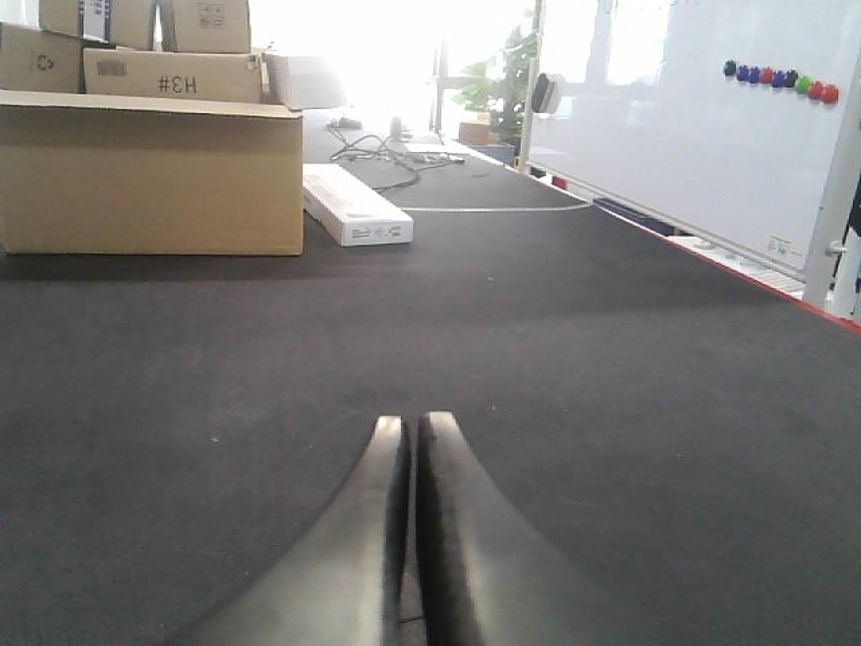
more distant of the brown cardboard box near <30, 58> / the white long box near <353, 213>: the white long box
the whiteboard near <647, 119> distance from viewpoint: 152 cm
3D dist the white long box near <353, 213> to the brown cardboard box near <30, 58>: 56 cm
